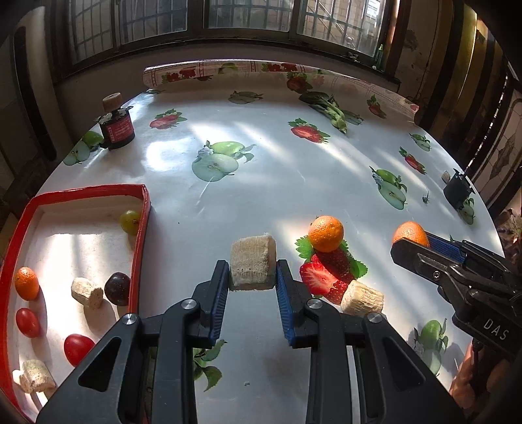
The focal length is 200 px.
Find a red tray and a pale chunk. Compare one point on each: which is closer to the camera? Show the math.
Red tray: at (139, 248), depth ≈ 14.7 cm
Pale chunk: at (252, 263), depth ≈ 10.8 cm
Comparison: 10.8 < 14.7
Answer: pale chunk
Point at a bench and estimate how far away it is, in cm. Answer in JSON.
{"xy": [294, 183], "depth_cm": 24.4}
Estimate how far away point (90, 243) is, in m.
0.162
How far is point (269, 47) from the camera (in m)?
0.882
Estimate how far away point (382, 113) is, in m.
0.478
